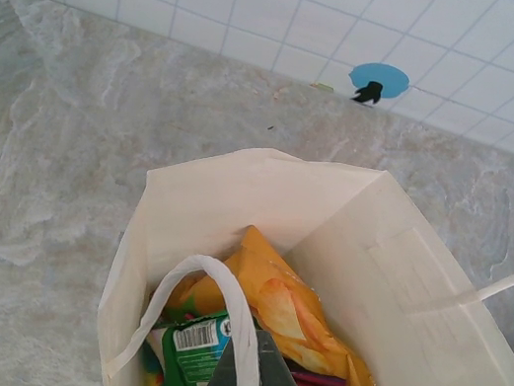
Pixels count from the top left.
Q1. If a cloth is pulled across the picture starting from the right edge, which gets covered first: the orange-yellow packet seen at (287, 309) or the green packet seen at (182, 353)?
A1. The orange-yellow packet

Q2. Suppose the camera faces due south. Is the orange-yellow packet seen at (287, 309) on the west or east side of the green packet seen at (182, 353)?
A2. West

